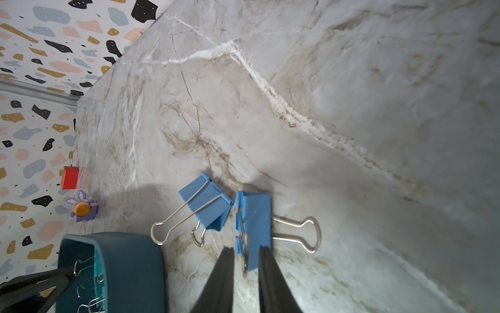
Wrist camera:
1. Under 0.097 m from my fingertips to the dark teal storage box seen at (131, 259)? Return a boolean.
False
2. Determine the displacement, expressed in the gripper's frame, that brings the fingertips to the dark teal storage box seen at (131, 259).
0.129 m to the left, 0.095 m down, 0.062 m forward
